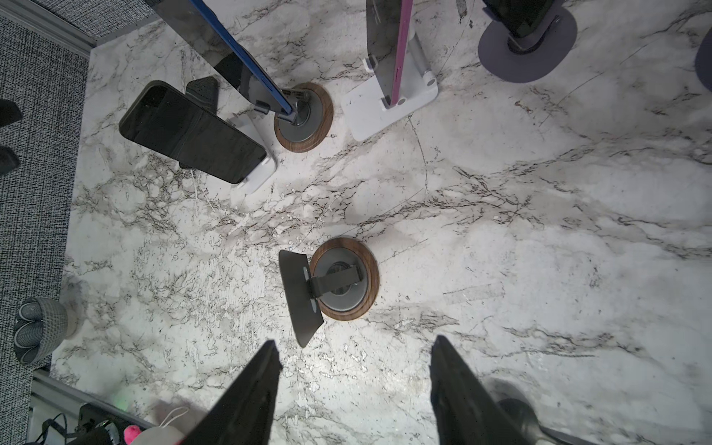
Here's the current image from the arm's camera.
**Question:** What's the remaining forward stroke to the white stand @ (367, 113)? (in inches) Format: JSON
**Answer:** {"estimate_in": 10.6}

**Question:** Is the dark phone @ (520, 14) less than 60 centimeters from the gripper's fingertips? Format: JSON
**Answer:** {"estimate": true}

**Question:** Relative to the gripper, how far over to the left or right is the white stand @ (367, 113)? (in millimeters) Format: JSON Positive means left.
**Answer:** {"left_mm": -31}

